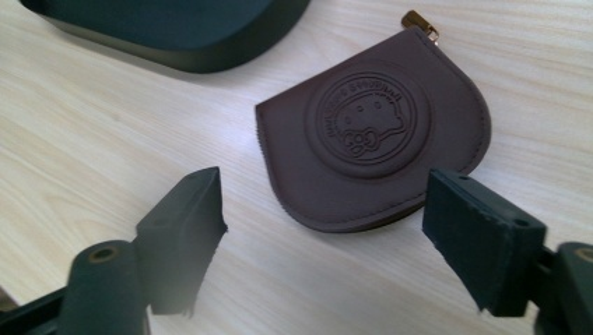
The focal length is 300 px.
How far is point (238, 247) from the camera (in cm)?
17.9
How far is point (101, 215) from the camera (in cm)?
21.4
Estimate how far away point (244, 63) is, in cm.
20.7
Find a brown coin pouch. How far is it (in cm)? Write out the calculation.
Position in the image: (383, 120)
Edge pixels: (275, 188), (476, 87)
Apparent size = sqrt((476 - 275)^2 + (188 - 87)^2) = 225 px
True size ≈ 10.5 cm
Distance from the camera = focal length * true size / apparent size = 300 * 10.5 / 225 = 14.0 cm
